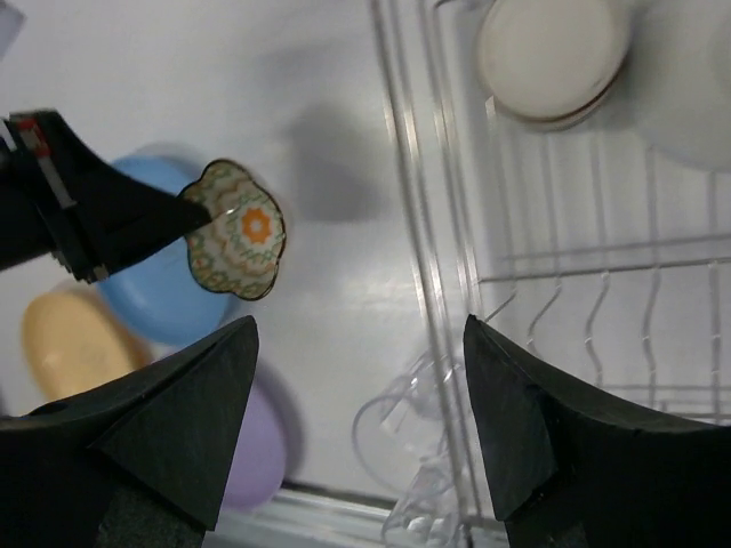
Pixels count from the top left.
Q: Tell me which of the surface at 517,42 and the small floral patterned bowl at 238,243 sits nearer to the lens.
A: The surface at 517,42.
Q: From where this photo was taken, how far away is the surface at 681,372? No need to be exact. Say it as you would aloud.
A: Thirty-two centimetres.
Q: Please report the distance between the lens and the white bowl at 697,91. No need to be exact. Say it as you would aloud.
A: Twenty-one centimetres.
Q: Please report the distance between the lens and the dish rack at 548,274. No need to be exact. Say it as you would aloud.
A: Thirty-four centimetres.
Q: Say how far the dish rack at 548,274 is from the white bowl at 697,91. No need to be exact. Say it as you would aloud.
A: Sixteen centimetres.
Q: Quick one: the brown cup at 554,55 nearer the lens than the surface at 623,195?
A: Yep.
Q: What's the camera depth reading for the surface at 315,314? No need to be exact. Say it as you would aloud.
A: Forty-three centimetres.
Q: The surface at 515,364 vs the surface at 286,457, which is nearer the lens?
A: The surface at 515,364.
